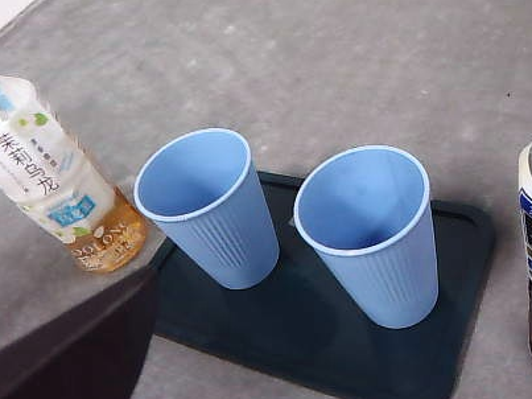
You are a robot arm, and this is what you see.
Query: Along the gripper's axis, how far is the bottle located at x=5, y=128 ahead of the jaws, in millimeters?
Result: Roughly 263 mm.
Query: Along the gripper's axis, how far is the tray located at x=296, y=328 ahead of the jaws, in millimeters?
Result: Roughly 238 mm.
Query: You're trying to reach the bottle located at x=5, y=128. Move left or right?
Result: Left.
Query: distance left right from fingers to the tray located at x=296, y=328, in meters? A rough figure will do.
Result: Best guess: 0.04 m left.
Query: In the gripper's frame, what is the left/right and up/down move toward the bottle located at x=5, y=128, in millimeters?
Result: Move 222 mm left and 62 mm down.
